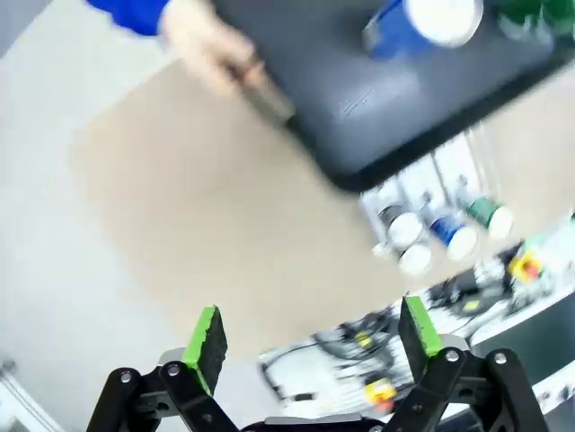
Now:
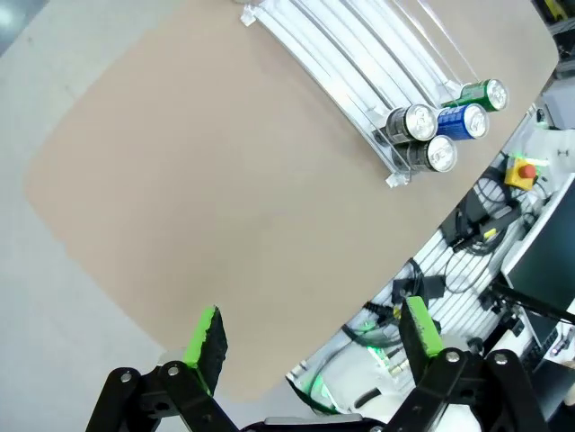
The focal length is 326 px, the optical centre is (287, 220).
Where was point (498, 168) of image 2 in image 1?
[508, 251]
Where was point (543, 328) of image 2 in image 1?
hidden
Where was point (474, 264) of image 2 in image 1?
[449, 322]
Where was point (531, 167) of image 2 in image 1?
[536, 265]
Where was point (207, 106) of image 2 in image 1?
[233, 142]
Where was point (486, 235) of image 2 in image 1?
[468, 304]
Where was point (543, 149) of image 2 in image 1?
[558, 252]
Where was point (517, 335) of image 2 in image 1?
hidden
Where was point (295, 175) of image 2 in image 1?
[293, 220]
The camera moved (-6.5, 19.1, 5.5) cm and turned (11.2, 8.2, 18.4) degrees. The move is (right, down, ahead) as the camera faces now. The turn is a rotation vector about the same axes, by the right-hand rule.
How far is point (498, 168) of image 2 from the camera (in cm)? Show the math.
In image 1: (508, 251)
Lens distortion: too large to triangulate
Depth by eye ≈ 74.8 cm
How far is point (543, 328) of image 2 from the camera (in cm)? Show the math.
In image 1: hidden, so can't triangulate
Depth by eye ≈ 74.8 cm
